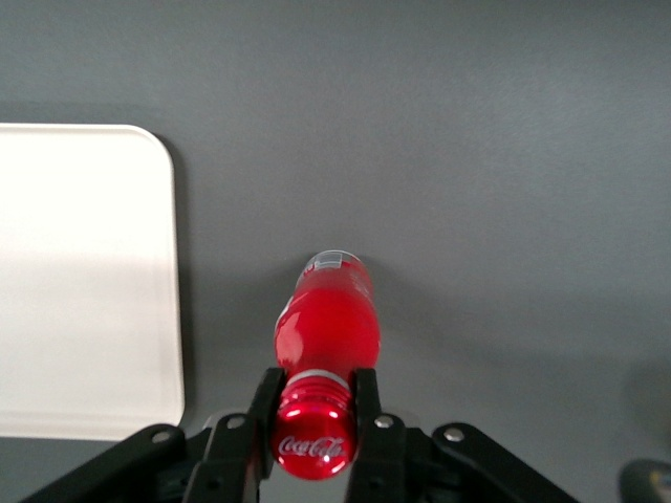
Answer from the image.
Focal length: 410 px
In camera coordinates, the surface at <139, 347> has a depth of 34.8 centimeters.
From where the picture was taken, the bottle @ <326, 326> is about 17.7 centimeters away.
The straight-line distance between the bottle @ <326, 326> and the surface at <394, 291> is 16.6 centimeters.
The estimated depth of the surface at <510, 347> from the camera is 34.0 centimeters.
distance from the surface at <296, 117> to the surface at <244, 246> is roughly 11.2 centimeters
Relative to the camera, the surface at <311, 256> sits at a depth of 33.3 centimeters.
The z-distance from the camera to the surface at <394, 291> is 33.5 centimeters.
